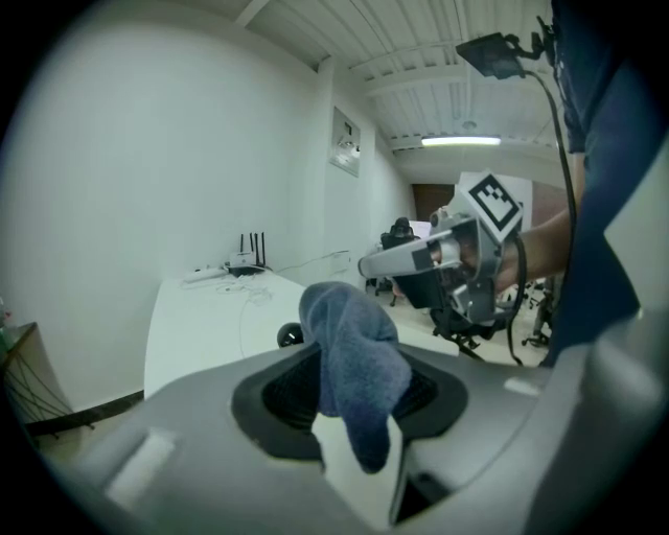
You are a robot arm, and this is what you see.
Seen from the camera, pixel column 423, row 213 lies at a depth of 13.6 feet.
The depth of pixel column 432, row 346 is 1.1 feet.
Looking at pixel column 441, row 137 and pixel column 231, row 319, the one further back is pixel column 441, row 137.
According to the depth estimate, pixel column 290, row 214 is 4.0 feet from the camera.
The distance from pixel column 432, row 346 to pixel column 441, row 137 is 8.6 feet.
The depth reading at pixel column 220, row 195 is 2.6 feet.
